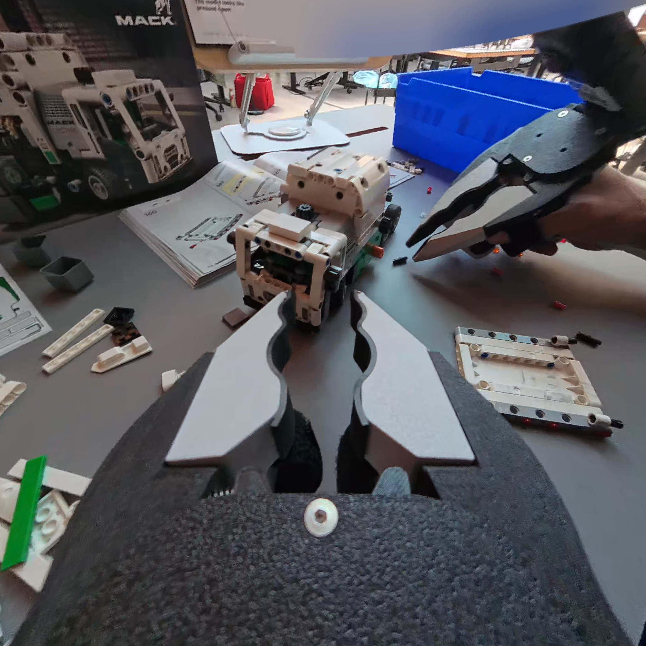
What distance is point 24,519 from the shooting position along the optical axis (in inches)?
5.28

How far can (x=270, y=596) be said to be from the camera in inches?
1.61

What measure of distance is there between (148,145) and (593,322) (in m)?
0.498

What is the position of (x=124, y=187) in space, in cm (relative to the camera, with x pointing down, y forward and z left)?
(-16.2, 33.7, 23.7)

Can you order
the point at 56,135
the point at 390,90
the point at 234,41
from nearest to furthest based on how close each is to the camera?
the point at 56,135 → the point at 234,41 → the point at 390,90

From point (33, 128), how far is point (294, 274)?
0.977ft

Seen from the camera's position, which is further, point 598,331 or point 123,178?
point 123,178

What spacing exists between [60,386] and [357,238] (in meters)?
0.234

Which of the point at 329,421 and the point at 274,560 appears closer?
the point at 274,560

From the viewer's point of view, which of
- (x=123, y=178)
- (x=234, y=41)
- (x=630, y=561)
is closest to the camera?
(x=630, y=561)

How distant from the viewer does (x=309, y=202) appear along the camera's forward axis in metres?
0.215

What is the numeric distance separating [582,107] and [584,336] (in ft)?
0.586

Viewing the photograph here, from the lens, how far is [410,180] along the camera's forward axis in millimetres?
432

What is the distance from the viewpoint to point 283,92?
13.672 ft

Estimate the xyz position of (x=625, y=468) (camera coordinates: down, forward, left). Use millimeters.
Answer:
(87, 164, -182)

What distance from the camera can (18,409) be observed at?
7.06 inches

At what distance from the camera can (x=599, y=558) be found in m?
0.136

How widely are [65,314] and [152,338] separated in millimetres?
83

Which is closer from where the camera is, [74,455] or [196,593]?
[196,593]

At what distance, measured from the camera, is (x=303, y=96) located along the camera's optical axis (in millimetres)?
4105

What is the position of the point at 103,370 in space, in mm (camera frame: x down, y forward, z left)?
(33, 198, 155)

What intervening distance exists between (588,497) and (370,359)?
170 millimetres

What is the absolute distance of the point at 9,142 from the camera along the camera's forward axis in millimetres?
258
